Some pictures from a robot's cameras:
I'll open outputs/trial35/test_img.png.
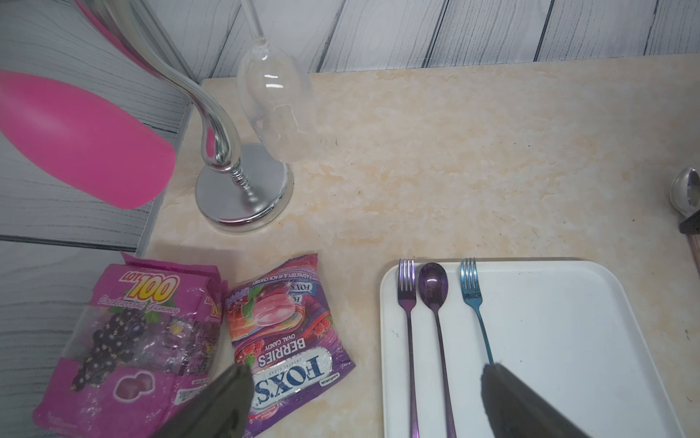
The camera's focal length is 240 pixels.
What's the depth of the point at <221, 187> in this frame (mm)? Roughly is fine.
376 millimeters.
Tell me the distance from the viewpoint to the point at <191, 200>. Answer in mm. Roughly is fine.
393 millimeters.
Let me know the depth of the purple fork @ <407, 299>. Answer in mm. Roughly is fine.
307 millimeters.
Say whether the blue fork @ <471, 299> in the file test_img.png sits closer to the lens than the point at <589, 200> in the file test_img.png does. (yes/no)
Yes.
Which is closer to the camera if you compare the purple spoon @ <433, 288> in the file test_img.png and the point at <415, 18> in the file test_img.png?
The purple spoon @ <433, 288> in the file test_img.png.
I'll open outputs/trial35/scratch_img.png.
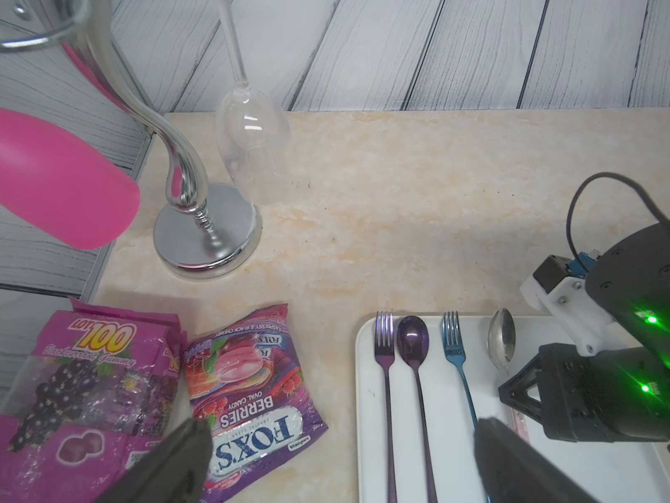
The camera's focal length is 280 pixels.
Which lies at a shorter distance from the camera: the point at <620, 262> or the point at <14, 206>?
The point at <620, 262>.
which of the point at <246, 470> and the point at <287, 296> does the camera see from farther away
The point at <287, 296>.
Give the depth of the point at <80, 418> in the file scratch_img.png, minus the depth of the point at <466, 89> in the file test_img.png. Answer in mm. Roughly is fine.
-236 millimeters.
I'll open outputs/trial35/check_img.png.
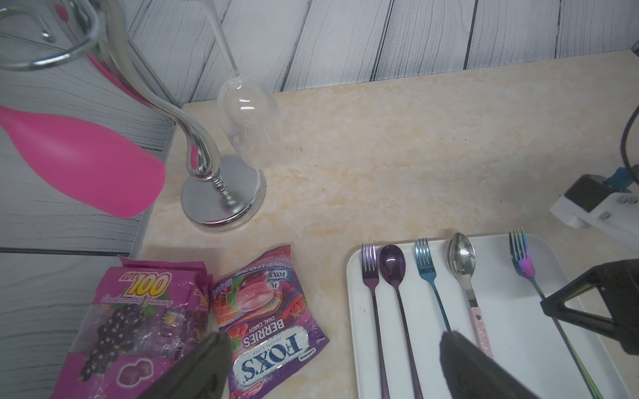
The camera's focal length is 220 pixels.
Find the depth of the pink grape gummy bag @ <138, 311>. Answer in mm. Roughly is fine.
266 millimeters.
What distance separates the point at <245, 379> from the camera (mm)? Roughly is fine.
265 millimeters.
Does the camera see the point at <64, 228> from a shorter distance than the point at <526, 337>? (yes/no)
No.
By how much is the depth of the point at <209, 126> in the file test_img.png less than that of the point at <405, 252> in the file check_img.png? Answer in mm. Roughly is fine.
51 millimeters.
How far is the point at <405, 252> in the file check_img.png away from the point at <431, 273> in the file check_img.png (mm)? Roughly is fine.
44 millimeters.
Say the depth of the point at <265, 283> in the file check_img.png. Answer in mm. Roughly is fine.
304 millimeters.
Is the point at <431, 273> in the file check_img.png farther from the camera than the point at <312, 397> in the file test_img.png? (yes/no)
Yes.
